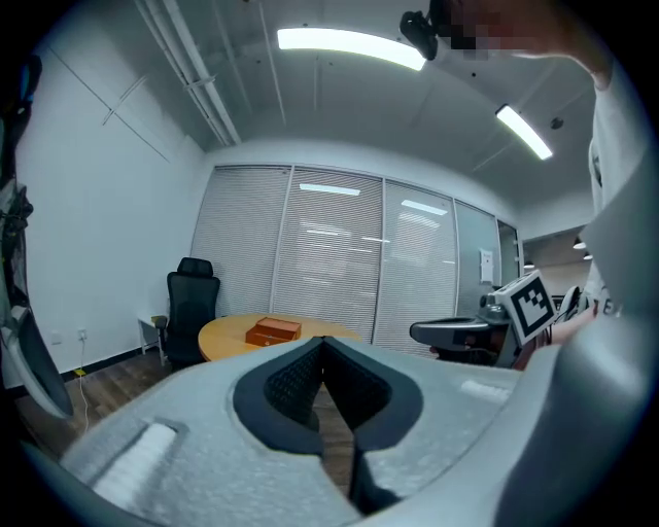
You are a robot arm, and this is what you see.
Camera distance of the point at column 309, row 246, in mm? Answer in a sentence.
The point at column 309, row 246 is at a depth of 1615 mm.

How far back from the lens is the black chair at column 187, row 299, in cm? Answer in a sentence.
In camera coordinates, the black chair at column 187, row 299 has a depth of 118.0 cm.

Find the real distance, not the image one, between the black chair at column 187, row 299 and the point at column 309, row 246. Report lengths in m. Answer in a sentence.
Taking depth into account, the black chair at column 187, row 299 and the point at column 309, row 246 are 1.342 m apart.

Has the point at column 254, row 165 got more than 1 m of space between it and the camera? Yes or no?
yes

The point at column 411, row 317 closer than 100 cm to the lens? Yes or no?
no

